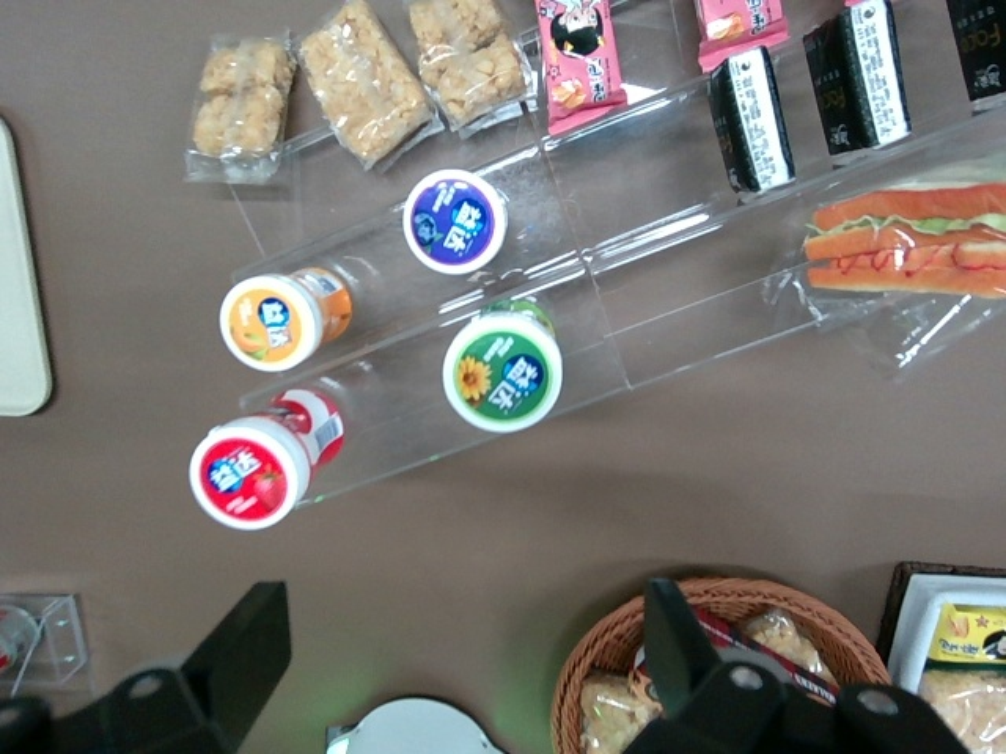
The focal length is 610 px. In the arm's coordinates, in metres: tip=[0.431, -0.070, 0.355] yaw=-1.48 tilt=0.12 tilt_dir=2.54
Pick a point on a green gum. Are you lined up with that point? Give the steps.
Green gum: at (503, 371)
Going straight down, the gripper lands at: (512, 428)
Gap right in the image ≈ -0.002 m
Gap up in the image ≈ 0.028 m
Image right, in the arm's axes = (cos(yaw), sin(yaw)) = (cos(-1.48), sin(-1.48)) = (0.091, -0.996)
Image up, in the arm's axes = (-sin(yaw), cos(yaw)) = (0.996, 0.091)
Move = gap right × image right + gap up × image up = -0.002 × (0.091, -0.996) + 0.028 × (0.996, 0.091) = (0.028, 0.005) m
Goal = tip + move = (0.431, -0.070) + (0.028, 0.005) = (0.459, -0.065) m
Distance to move = √(0.028² + 0.005²) = 0.028 m
Lined up (within 0.02 m)? 0.028 ≥ 0.02, so no
